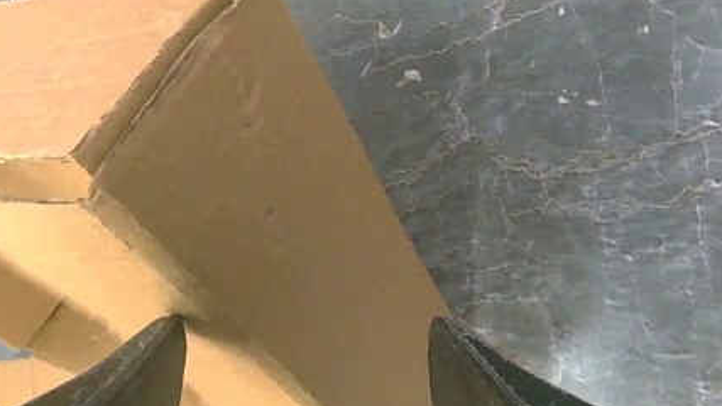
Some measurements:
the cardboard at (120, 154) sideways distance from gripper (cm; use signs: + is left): +3
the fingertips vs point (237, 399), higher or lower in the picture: higher
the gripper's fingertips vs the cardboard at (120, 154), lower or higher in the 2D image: lower
